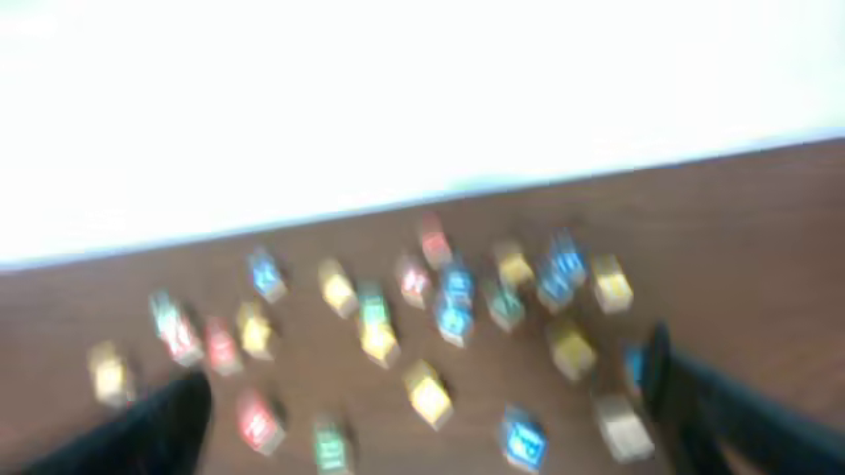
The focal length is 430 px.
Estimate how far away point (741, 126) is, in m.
0.593
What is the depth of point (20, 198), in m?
0.627
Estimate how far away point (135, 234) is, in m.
0.697
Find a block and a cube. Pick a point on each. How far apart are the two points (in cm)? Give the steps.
Block: at (611, 289), depth ≈ 49.0 cm
Cube: at (268, 281), depth ≈ 58.0 cm
Gap across the image ≈ 42.5 cm
Depth gap = 58.0 - 49.0 = 9.0 cm
Total distance = sqrt(gap across the image^2 + depth gap^2) = sqrt(42.5^2 + 9.0^2) = 43.4 cm
